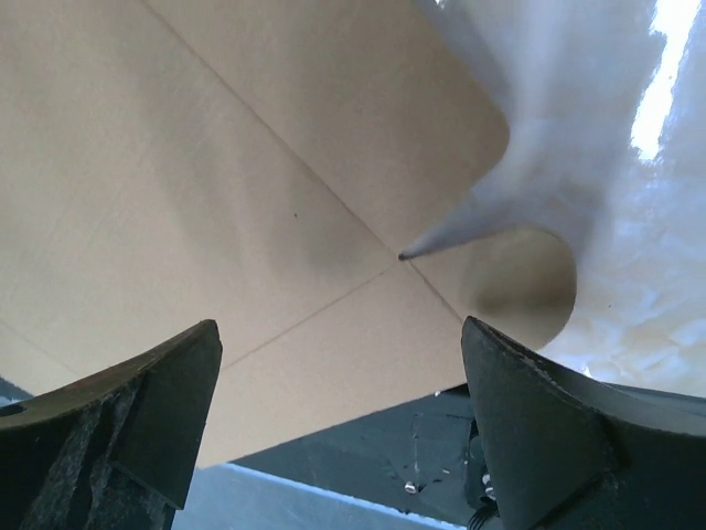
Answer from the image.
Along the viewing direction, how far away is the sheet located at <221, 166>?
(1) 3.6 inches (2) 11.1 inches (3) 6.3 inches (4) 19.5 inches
3
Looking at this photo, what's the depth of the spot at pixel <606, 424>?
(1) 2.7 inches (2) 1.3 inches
1
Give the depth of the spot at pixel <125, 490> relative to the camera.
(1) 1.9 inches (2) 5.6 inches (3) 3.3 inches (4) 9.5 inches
3
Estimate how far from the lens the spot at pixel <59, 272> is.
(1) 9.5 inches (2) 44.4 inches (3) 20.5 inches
1
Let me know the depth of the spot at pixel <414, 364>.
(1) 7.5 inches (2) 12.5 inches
1
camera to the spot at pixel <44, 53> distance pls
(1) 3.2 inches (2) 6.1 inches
2
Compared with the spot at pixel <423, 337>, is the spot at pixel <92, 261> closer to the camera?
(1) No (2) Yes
1
